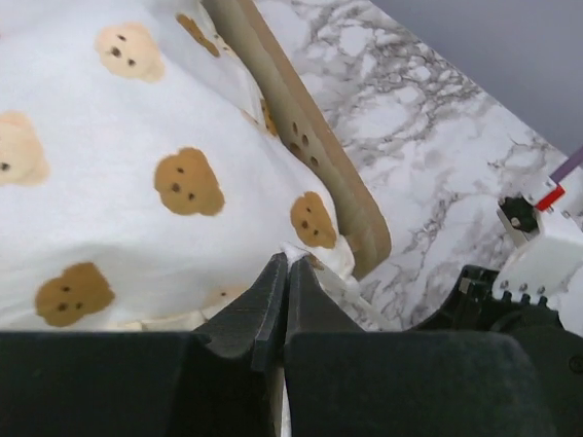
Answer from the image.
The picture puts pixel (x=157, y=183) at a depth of 0.212 m.
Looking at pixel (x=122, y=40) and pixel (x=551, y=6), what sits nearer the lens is pixel (x=122, y=40).
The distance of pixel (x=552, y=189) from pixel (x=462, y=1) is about 0.357 m.
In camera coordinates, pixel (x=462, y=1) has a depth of 0.488 m.
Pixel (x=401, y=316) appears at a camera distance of 0.393 m.
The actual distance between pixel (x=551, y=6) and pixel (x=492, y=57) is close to 0.090 m.
